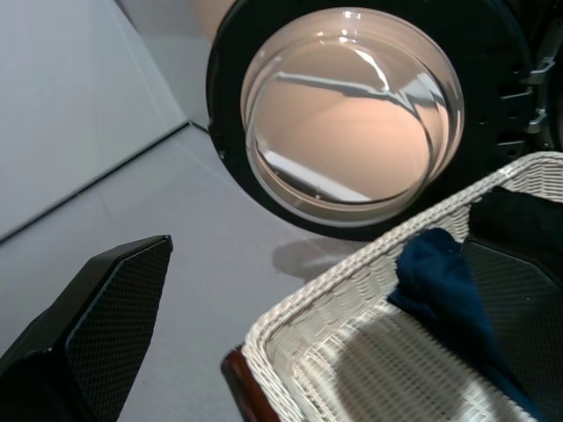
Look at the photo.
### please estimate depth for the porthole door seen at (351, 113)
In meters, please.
Around 0.424 m.

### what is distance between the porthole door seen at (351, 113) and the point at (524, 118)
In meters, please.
They're about 0.203 m apart.

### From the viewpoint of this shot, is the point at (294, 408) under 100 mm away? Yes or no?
No

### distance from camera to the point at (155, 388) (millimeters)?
Estimated at 785 mm.

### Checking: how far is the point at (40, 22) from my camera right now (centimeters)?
The depth is 140.4 cm.

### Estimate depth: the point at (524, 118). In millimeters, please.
404 mm or so.

